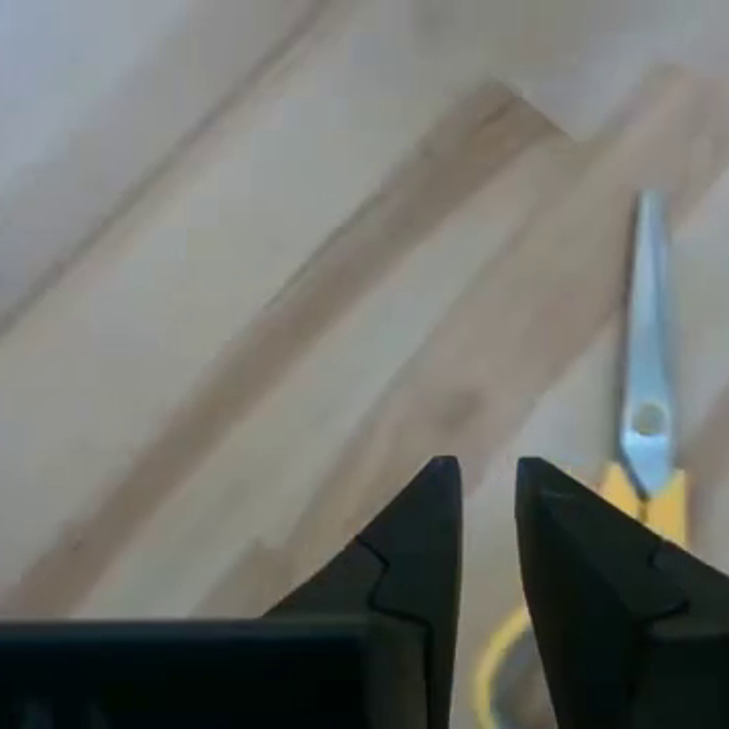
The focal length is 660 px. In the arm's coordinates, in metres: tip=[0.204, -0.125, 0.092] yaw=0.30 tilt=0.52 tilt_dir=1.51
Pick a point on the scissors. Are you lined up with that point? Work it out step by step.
Scissors: at (646, 414)
Where the gripper would land: (402, 473)
Offset right in the image: about 0.081 m
Offset up in the image: about 0.020 m
Image right, in the arm's axes = (cos(yaw), sin(yaw)) = (cos(0.30), sin(0.30)) = (0.955, 0.296)
Image up, in the arm's axes = (-sin(yaw), cos(yaw)) = (-0.296, 0.955)
Move = offset right * image right + offset up * image up = 0.081 * (0.955, 0.296) + 0.020 * (-0.296, 0.955) = (0.071, 0.043) m
New position = tip + move = (0.204, -0.125) + (0.071, 0.043) = (0.275, -0.082) m
Length of the move = sqrt(0.071^2 + 0.043^2) = 0.083 m
Lined up (within 0.02 m)? 0.083 >= 0.02, so no
